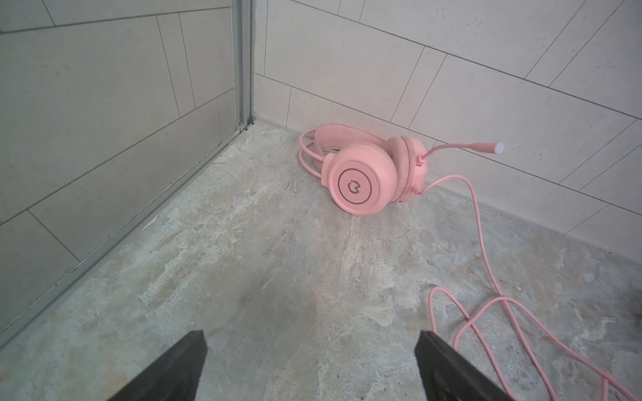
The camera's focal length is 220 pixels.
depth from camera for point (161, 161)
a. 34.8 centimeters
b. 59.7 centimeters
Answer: a
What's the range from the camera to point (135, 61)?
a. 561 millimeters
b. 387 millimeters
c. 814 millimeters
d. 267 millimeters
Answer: d
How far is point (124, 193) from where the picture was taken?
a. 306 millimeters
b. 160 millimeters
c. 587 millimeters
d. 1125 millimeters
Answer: a
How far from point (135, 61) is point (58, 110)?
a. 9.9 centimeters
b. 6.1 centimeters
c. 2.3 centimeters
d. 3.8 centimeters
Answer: a
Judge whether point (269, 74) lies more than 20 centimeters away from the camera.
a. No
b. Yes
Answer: b
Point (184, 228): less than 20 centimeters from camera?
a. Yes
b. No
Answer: b
